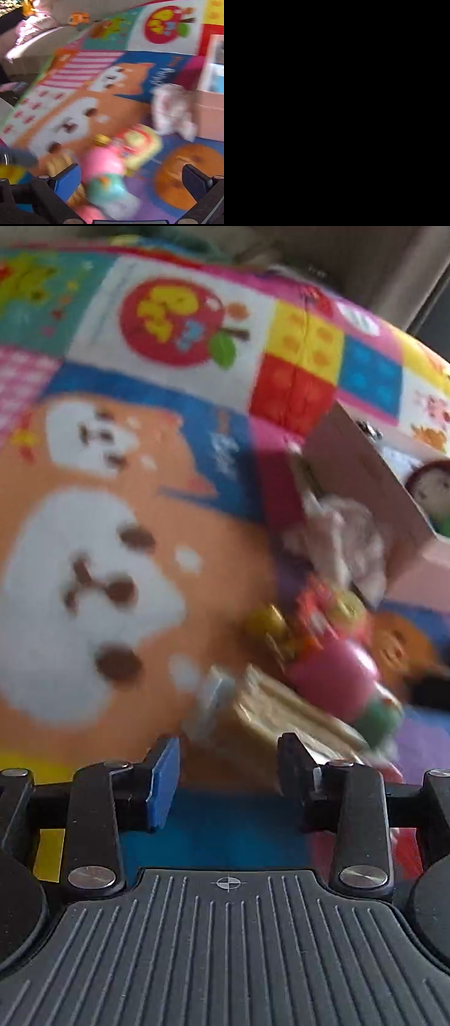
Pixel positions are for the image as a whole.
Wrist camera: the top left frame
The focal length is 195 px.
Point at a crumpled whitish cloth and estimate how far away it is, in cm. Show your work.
Position in the image: (170, 109)
Edges: (174, 84), (174, 133)
Apparent size = 133 − 84 = 49 px
Actual size ≈ 6.4 cm
Depth = focal length × actual size / apparent size = 195 × 6.4 / 49 = 25.5 cm
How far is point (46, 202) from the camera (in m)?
0.068
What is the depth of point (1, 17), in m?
1.757
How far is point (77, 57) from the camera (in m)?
0.599
